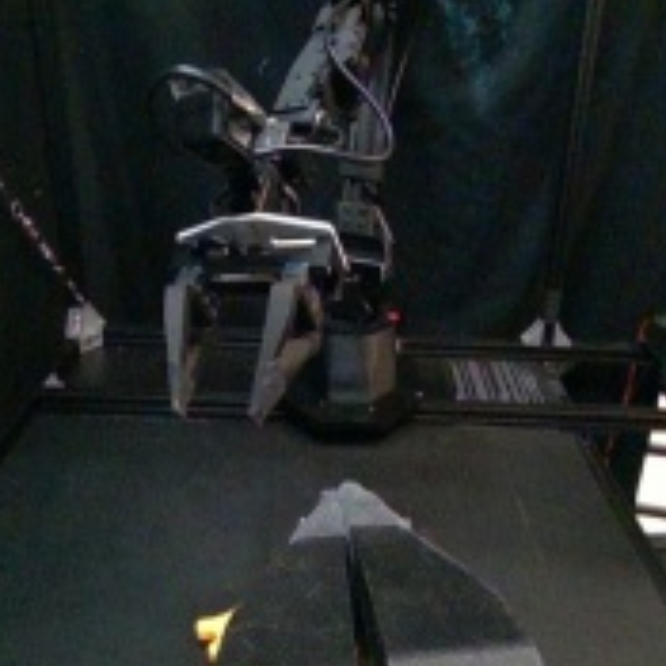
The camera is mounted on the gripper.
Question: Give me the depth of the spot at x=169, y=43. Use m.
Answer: 0.967

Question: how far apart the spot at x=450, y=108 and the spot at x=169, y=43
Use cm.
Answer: 45.6

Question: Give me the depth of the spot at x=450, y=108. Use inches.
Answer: 38.4

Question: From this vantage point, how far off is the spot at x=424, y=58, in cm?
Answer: 96.3

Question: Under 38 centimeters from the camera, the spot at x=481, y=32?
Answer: Nope

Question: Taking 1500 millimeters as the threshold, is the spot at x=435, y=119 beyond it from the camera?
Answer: Nope

